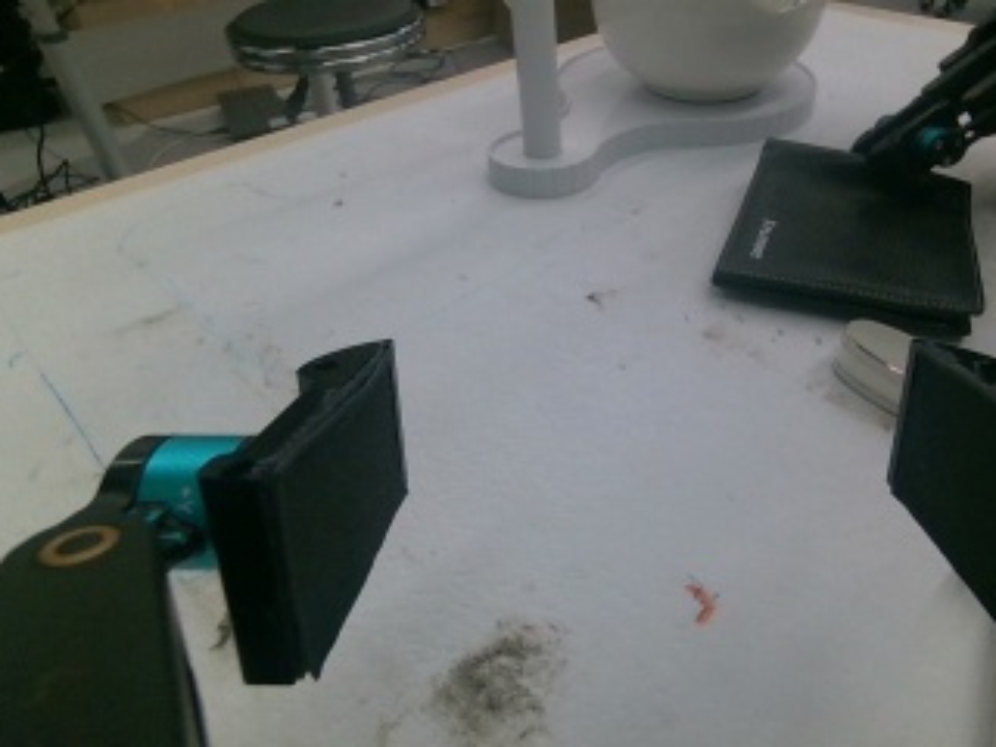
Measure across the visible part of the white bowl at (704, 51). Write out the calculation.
True size ≈ 10.7 cm
Edges: (611, 51), (801, 51)
Size in pixels = 801 - 611 = 190 px
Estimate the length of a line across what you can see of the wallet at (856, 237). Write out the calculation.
True size ≈ 9.7 cm
Edges: (739, 209), (975, 266)
Size in pixels = √((975 - 739)² + (266 - 209)²) = 243 px
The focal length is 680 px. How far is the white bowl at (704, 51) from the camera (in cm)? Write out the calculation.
Distance = focal length · true size / size in pixels = 680 · 10.7 / 190 = 38.3 cm
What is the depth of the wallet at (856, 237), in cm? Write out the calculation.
Distance = focal length · true size / size in pixels = 680 · 9.7 / 243 = 27.1 cm
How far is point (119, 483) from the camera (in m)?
0.08
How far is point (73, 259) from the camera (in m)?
0.30
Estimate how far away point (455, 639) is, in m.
0.17
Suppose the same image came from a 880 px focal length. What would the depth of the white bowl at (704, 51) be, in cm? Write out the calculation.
Distance = focal length · true size / size in pixels = 880 · 10.7 / 190 = 49.6 cm
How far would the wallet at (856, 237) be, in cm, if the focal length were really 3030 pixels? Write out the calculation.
Distance = focal length · true size / size in pixels = 3030 · 9.7 / 243 = 121.0 cm
